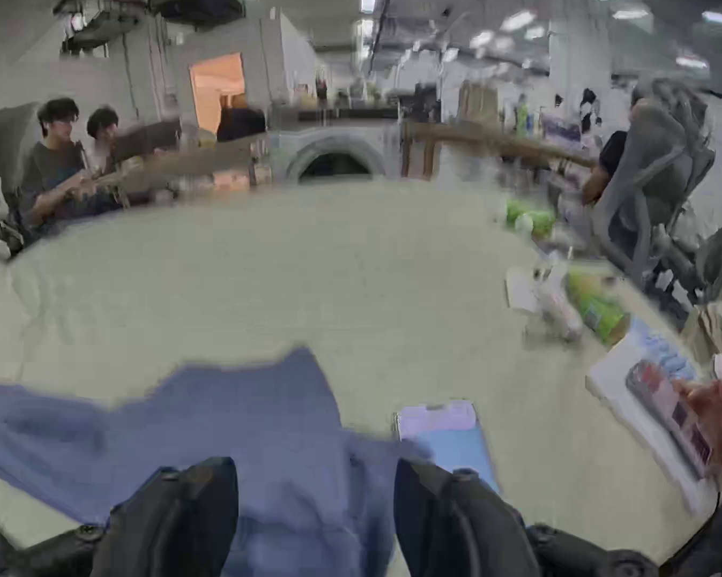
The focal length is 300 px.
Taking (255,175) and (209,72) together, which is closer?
(255,175)

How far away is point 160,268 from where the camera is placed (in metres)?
0.487

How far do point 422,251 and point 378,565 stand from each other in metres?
0.447

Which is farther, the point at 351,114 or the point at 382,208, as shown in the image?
the point at 351,114

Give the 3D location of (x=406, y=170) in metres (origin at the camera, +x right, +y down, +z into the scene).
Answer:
(0.219, -0.551, 1.367)

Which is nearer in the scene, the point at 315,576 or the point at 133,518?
the point at 133,518

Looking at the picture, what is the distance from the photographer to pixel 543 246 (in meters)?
0.564

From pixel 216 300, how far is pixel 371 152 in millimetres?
1118

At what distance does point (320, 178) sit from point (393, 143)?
0.370 metres

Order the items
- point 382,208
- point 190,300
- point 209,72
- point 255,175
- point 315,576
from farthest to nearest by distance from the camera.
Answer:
point 209,72
point 255,175
point 382,208
point 190,300
point 315,576

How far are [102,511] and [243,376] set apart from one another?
181 mm

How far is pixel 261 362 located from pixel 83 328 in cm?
32.5

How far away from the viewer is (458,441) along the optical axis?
21.4cm

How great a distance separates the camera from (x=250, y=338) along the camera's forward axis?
323 millimetres

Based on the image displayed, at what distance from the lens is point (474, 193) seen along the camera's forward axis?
0.904 metres

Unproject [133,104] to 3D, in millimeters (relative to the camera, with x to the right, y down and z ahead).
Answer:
(-4111, -3779, 4086)

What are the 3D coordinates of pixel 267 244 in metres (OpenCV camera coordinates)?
(-0.174, -0.087, 0.554)

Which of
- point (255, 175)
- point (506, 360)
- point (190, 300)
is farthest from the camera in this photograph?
point (255, 175)

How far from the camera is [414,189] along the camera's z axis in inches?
35.98

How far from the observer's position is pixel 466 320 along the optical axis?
1.155ft

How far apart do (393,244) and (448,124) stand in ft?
3.569

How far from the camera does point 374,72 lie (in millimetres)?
6406

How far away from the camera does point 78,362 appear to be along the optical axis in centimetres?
27.1
